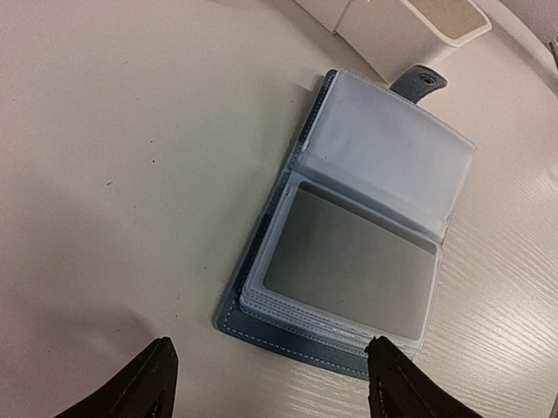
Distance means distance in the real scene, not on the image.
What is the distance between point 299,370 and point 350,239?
0.068 meters

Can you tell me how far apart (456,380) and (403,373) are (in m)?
0.126

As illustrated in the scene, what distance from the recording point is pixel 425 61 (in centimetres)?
14.8

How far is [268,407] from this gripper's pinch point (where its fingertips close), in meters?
0.052

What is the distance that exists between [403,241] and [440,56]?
0.368 feet

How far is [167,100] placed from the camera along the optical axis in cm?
15.1

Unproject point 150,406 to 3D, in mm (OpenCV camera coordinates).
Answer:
(-38, 64, 73)

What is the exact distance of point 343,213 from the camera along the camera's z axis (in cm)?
13.7

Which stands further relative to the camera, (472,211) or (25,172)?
(472,211)

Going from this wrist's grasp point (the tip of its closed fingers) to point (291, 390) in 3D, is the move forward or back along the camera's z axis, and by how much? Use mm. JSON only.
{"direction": "forward", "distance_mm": 30}

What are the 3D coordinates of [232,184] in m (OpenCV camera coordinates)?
(-0.019, -0.010, 0.146)

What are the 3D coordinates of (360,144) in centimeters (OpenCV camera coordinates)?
(4.6, -3.0, 14.6)

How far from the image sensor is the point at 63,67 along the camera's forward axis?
0.475 ft

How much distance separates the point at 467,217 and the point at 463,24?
148mm

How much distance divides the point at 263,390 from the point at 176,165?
0.118 m

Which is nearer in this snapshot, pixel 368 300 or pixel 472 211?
pixel 368 300

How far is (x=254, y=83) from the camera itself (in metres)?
0.164

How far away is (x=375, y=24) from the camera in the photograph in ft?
0.514

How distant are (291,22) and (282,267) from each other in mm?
170

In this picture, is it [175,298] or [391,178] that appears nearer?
[175,298]

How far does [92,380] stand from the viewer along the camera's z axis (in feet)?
0.347

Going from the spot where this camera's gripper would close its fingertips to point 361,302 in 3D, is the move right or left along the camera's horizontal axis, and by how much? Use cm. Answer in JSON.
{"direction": "right", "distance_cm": 4.2}

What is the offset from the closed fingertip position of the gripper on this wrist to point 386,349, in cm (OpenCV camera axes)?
(3.6, -0.7, -1.3)

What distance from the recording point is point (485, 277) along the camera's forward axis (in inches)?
6.36

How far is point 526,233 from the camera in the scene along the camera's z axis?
182mm

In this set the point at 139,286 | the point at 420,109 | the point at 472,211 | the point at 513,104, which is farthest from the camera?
the point at 513,104

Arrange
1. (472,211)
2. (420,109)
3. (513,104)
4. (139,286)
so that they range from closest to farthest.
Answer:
1. (139,286)
2. (420,109)
3. (472,211)
4. (513,104)
